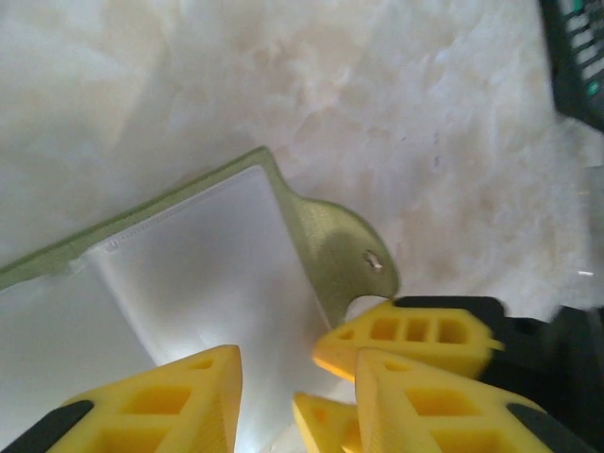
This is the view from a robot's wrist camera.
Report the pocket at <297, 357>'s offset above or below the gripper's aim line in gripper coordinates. Down by 5.1 cm
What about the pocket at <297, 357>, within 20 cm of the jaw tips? Yes
